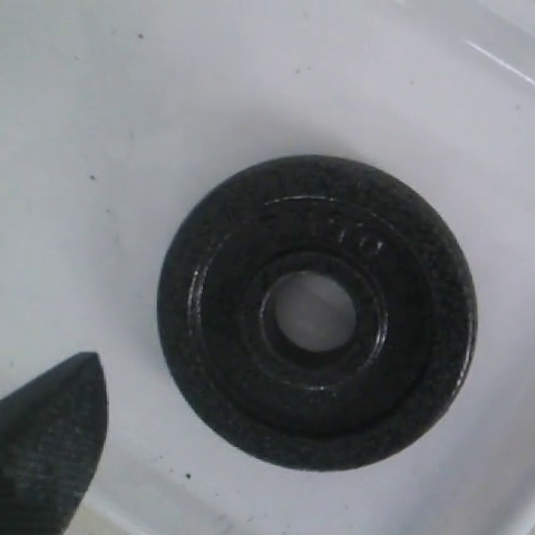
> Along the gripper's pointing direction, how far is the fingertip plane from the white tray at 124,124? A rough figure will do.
~8 cm
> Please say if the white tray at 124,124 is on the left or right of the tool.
left
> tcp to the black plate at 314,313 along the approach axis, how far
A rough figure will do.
~5 cm
